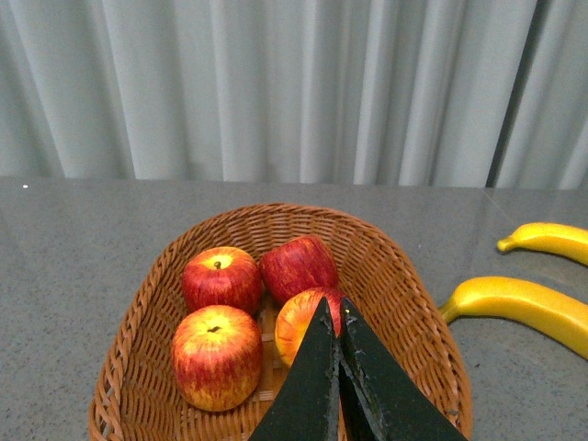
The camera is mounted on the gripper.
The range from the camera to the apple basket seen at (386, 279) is 35.4 cm.
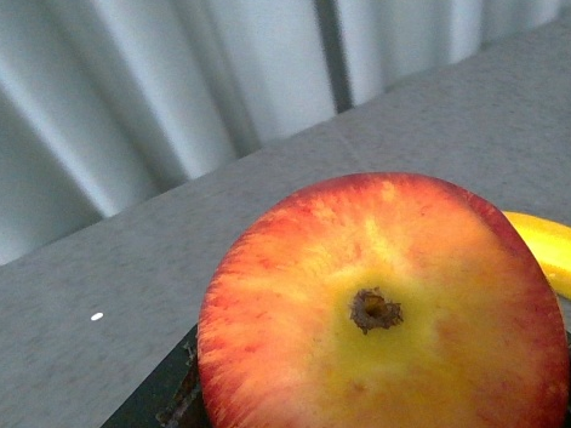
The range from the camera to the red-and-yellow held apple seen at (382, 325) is 7.2 cm.
